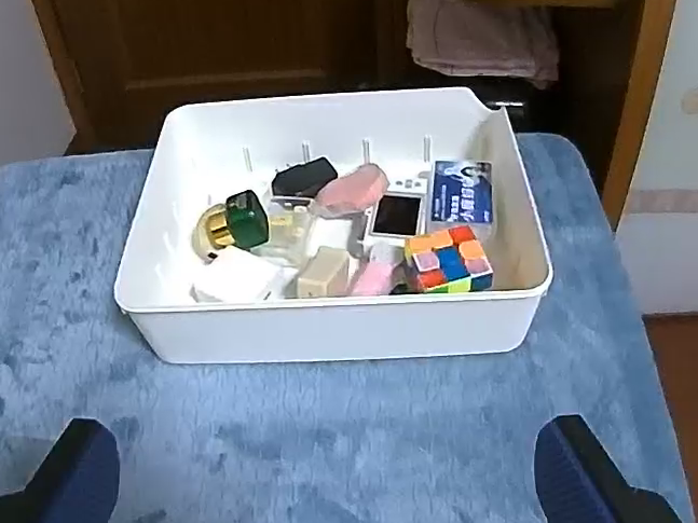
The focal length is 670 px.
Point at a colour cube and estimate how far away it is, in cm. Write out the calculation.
Location: (448, 259)
Opposite edges: (407, 265), (485, 256)
Span in the image = √((485 − 407)² + (265 − 256)²) = 79 px
Real span ≈ 5.9 cm
Depth = focal length × real span ÷ span in the image = 670 × 5.9 ÷ 79 = 50.0 cm
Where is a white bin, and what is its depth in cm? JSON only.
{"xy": [220, 147], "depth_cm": 63.2}
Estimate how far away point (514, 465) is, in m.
0.428
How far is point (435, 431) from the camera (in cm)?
45.3
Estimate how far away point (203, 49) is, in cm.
157.1
